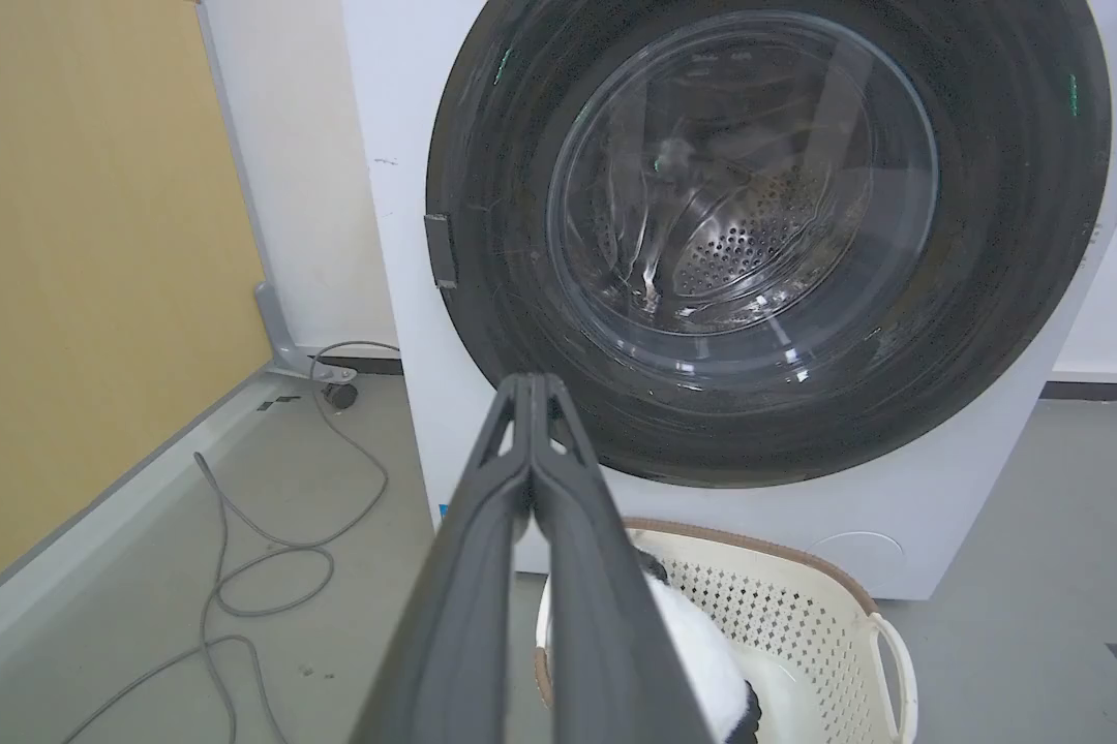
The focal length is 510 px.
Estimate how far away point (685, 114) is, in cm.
40.4
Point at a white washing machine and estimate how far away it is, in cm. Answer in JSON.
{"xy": [751, 208], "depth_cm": 44.5}
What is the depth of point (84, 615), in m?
0.66
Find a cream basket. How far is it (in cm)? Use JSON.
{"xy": [792, 611], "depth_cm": 53.4}
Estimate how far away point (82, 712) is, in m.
0.54
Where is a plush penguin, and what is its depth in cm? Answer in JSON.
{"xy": [724, 693], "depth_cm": 43.3}
